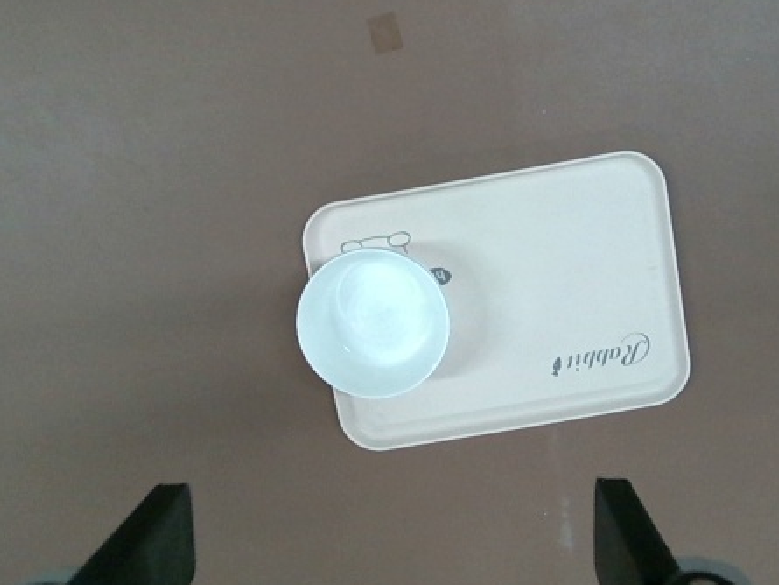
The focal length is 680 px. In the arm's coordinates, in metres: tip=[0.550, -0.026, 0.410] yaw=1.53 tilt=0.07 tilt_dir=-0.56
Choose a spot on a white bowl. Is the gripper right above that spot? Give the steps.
White bowl: pixel (373, 316)
Going straight down, the gripper lands at: (444, 239)
Offset right in the image ≈ -0.060 m
Offset up in the image ≈ -0.061 m
Image right, in the arm's axes = (cos(yaw), sin(yaw)) = (cos(1.53), sin(1.53)) = (0.041, 0.999)
Image up, in the arm's axes = (-sin(yaw), cos(yaw)) = (-0.999, 0.041)
Move = offset right × image right + offset up × image up = -0.060 × (0.041, 0.999) + (-0.061) × (-0.999, 0.041) = (0.058, -0.062) m
Target = tip + move = (0.550, -0.026) + (0.058, -0.062) = (0.608, -0.088) m
Distance to move = √(0.058² + (-0.062)²) = 0.085 m
Lined up (within 0.02 m)? 0.085 ≥ 0.02, so no
